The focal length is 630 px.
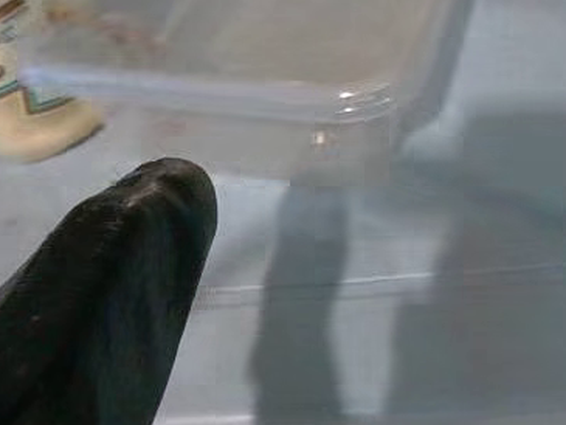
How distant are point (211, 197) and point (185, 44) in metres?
0.168

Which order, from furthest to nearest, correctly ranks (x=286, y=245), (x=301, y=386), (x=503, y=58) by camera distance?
1. (x=503, y=58)
2. (x=286, y=245)
3. (x=301, y=386)

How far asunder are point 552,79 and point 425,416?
0.410ft

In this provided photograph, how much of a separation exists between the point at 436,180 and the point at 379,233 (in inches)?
1.01

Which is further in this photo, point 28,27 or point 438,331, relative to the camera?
point 28,27

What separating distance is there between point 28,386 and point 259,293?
116 mm

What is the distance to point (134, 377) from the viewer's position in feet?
0.257

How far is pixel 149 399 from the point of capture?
8.3 centimetres

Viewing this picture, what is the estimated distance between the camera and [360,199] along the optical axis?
0.189m

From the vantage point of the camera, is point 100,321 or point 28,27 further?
point 28,27

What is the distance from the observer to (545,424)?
5.69 inches

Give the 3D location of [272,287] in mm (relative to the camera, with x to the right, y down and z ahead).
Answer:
(-2, 20, 176)

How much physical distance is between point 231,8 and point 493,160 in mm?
140

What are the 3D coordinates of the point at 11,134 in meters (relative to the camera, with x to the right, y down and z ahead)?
(-0.087, -0.026, 0.217)

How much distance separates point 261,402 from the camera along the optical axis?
0.156m

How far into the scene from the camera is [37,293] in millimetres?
70

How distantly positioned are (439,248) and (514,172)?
0.036 m

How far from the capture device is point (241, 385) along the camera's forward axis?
16.0 centimetres

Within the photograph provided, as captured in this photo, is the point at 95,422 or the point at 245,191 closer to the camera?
the point at 95,422

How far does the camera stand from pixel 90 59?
0.186 metres

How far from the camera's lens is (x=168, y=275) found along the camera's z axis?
0.289 feet

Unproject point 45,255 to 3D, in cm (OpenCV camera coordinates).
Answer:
(-2.6, 0.5, 7.6)

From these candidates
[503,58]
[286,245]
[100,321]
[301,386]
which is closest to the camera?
[100,321]
